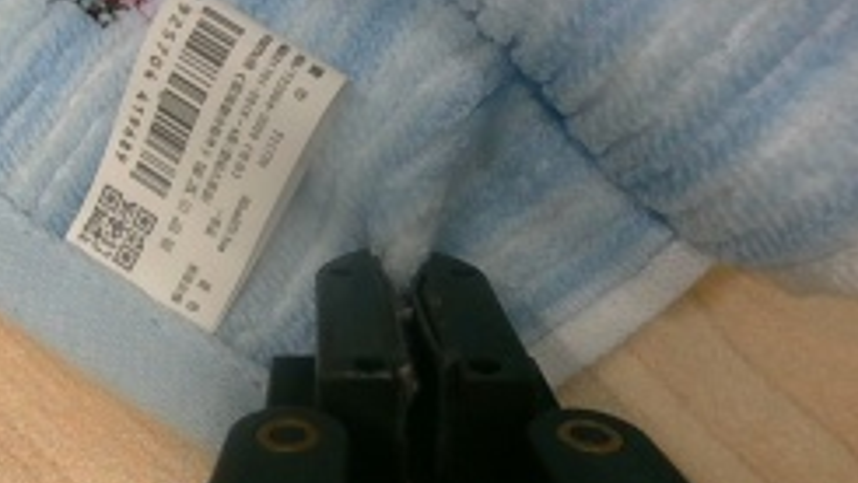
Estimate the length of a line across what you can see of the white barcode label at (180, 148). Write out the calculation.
True span ≈ 2.4 cm
Edges: (117, 115), (285, 203)
Span in pixels = √((285 - 117)² + (203 - 115)²) = 190 px
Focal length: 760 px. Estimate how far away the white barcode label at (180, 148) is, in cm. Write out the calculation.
Distance from the camera = focal length × true span / span in pixels = 760 × 2.4 / 190 = 9.6 cm
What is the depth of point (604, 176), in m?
0.096
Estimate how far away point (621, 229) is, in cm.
9.5
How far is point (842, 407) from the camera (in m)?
0.114
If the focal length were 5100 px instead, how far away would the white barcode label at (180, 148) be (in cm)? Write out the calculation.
Distance from the camera = focal length × true span / span in pixels = 5100 × 2.4 / 190 = 64.4 cm
